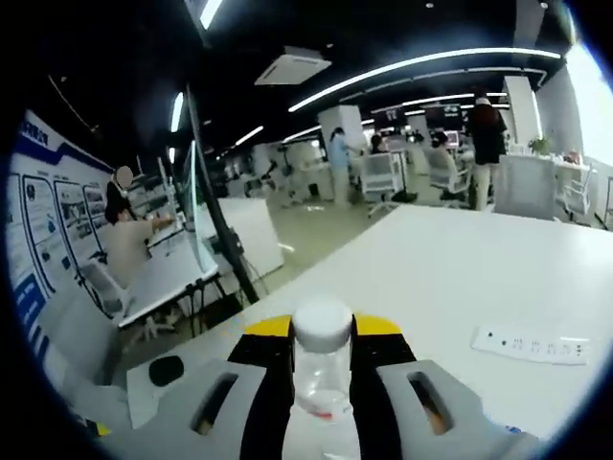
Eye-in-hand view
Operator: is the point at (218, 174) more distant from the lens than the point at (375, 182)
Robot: Yes.
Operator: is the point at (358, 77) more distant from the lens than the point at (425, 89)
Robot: No.
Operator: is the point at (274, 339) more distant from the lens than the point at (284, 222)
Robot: No.
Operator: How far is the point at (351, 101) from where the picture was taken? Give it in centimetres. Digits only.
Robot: 489
